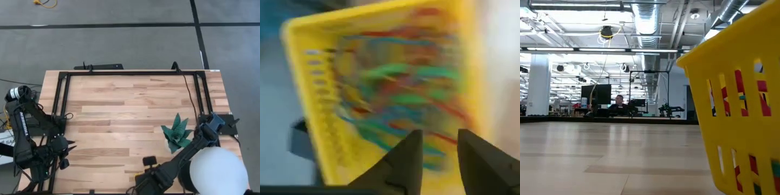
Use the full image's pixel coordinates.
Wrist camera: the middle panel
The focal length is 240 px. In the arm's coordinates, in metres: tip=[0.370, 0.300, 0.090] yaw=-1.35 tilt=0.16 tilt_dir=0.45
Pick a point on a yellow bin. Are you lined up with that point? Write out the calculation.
Yellow bin: at (322, 110)
Where the gripper would land: (434, 95)
Gap right in the picture ~ -0.078 m
Gap up in the picture ~ -0.002 m
Picture right, in the arm's axes = (cos(yaw), sin(yaw)) = (cos(-1.35), sin(-1.35)) = (0.219, -0.976)
Picture up, in the arm's axes = (-sin(yaw), cos(yaw)) = (0.976, 0.219)
Move = gap right * picture right + gap up * picture up = -0.078 * (0.219, -0.976) + (-0.002) * (0.976, 0.219) = (-0.019, 0.076) m
Target = tip + move = (0.370, 0.300) + (-0.019, 0.076) = (0.351, 0.376) m
Distance to move = sqrt((-0.019)**2 + 0.076**2) = 0.078 m
Lined up (within 0.02 m)? 0.078 >= 0.02, so no
